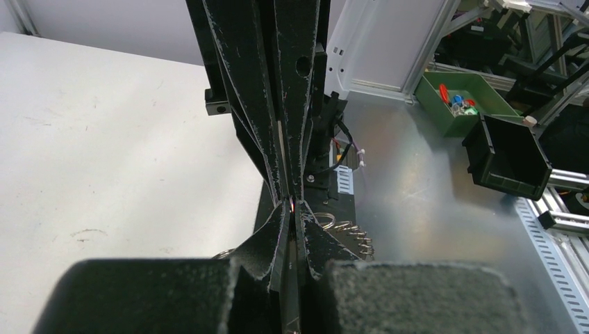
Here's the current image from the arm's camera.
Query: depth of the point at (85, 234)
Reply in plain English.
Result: It's 41.8 cm away.
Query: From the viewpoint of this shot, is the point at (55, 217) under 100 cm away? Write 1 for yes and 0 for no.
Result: 1
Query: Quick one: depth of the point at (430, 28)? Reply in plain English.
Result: 67.9 cm, roughly.
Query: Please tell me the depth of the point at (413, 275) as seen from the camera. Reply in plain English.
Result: About 3.2 cm.
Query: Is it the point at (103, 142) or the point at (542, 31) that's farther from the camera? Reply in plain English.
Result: the point at (542, 31)
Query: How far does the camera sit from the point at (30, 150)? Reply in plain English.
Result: Roughly 49.8 cm from the viewpoint.
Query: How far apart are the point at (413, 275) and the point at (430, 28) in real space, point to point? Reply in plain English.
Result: I'd say 78.2 cm.
